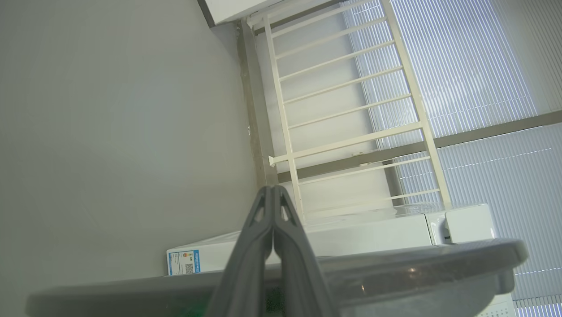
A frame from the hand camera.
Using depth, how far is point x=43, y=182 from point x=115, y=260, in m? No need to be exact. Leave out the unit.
0.23
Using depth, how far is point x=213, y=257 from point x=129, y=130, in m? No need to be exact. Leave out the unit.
0.42
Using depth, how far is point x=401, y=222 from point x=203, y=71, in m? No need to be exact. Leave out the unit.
0.98
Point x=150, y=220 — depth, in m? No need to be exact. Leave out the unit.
0.60
